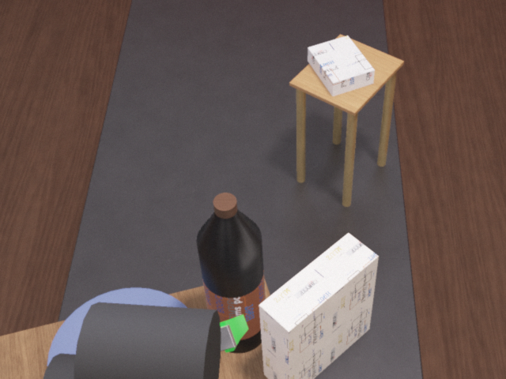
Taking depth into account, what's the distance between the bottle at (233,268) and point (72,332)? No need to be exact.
1 foot
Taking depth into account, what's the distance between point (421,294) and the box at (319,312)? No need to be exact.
5 feet
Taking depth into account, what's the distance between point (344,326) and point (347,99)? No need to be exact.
1 foot
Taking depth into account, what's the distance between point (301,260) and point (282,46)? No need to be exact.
2 feet
